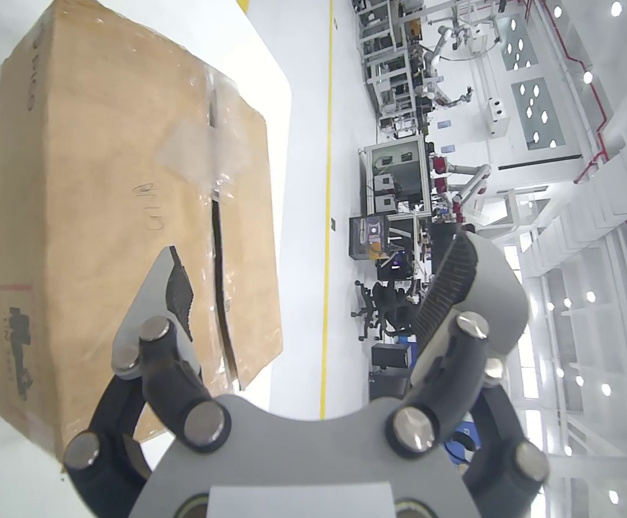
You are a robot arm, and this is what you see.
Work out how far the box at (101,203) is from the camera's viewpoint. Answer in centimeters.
18.2
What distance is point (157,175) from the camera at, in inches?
8.6
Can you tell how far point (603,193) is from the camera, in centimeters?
371.4
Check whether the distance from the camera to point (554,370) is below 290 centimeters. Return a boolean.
false
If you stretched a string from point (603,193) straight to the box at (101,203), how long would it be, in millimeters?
5731
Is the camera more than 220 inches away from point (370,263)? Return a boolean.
false
